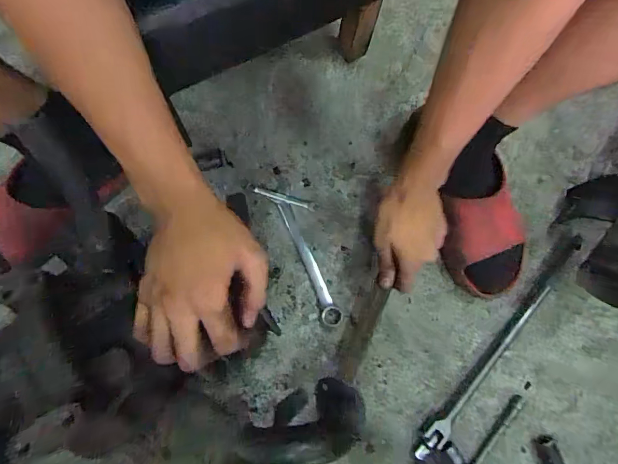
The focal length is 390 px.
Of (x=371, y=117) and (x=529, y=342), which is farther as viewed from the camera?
(x=371, y=117)

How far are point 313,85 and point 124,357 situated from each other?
1.516 feet

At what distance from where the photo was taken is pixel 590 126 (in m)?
0.593

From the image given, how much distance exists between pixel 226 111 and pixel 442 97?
0.356 metres

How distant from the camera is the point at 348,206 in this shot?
0.568 metres

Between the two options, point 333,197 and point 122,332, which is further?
point 333,197

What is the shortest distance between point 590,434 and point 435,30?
24.44 inches

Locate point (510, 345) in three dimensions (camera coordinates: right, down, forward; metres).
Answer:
(0.270, 0.152, 0.518)

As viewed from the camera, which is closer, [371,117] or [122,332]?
[122,332]

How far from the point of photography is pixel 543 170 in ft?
1.900

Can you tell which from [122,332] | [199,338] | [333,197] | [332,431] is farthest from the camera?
[333,197]

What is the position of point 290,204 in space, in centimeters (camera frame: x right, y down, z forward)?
(-2.7, -4.0, 56.1)

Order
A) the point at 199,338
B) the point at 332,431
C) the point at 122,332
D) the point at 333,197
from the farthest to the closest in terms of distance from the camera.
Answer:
the point at 333,197 > the point at 332,431 > the point at 122,332 > the point at 199,338

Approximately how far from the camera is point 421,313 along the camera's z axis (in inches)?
21.10

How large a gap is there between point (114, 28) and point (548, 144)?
23.40 inches

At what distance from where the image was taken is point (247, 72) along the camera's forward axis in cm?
60.9

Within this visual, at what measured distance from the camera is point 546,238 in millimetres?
562

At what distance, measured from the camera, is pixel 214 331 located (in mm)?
291

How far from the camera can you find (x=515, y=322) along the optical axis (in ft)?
1.709

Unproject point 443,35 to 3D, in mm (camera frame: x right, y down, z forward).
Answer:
(213, -313, 616)

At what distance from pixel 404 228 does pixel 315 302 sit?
0.547ft

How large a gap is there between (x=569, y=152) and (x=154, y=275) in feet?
1.988

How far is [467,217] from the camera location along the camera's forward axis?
0.505 meters
